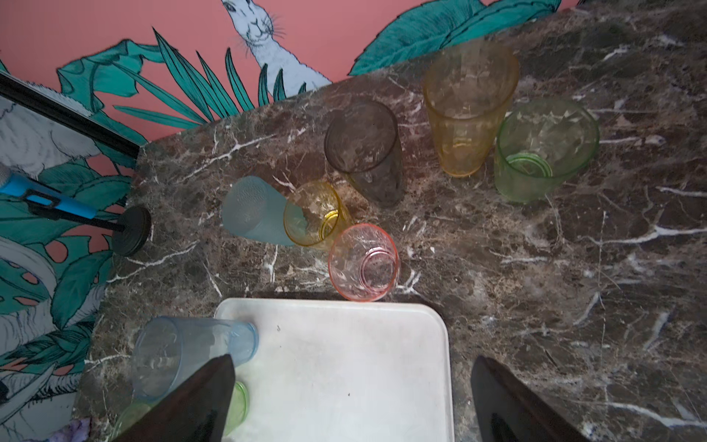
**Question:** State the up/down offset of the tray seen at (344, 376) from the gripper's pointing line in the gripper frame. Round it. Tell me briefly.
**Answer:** 24 cm down.

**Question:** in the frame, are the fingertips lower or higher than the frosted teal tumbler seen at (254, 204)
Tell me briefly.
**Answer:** In the frame, the fingertips appear lower than the frosted teal tumbler seen at (254, 204).

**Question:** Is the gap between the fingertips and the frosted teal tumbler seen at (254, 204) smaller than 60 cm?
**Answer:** yep

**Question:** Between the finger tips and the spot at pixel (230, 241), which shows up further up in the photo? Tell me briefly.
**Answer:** The spot at pixel (230, 241) is further up in the photo.

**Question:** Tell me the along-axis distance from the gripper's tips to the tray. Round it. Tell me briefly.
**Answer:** Roughly 16 cm.

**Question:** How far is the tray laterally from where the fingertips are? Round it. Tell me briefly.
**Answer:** From here, 1 cm to the left.

